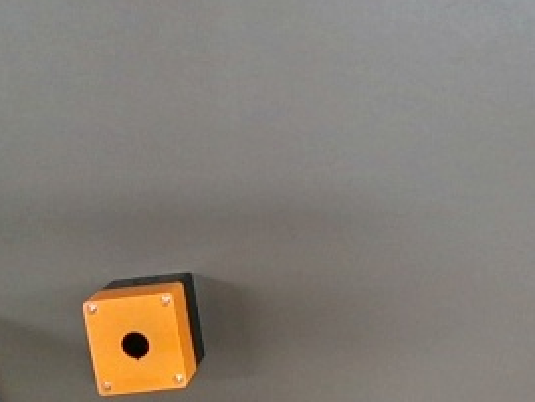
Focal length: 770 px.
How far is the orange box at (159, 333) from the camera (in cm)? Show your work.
True span ≈ 8.4 cm
Endpoints: (88, 341), (199, 329)
Span in pixels = sqrt((199 - 88)^2 + (341 - 329)^2) = 112 px
Distance = focal length * true span / span in pixels = 770 * 8.4 / 112 = 57.8 cm
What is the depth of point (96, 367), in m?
0.592
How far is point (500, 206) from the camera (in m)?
0.626
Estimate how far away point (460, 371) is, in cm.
64.8
